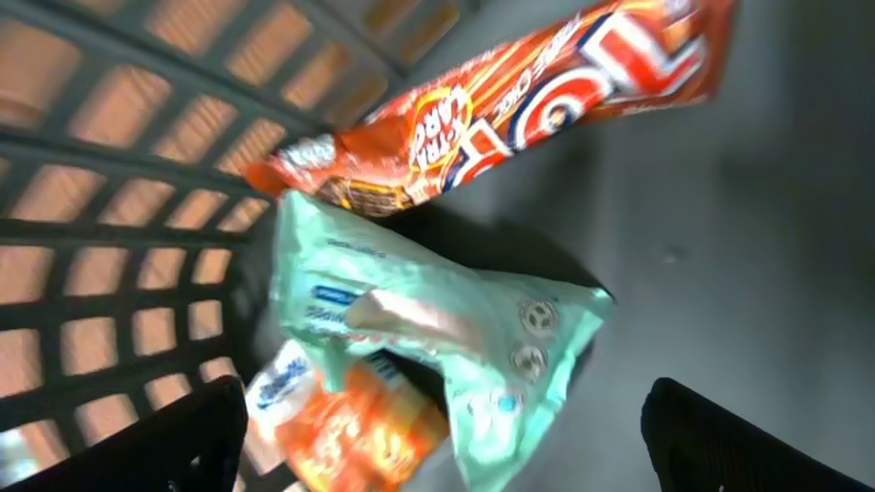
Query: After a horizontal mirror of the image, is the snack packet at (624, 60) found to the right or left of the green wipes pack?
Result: Left.
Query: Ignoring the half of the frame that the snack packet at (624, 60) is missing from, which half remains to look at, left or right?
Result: Right.
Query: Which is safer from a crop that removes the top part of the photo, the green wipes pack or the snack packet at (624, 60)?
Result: The green wipes pack.
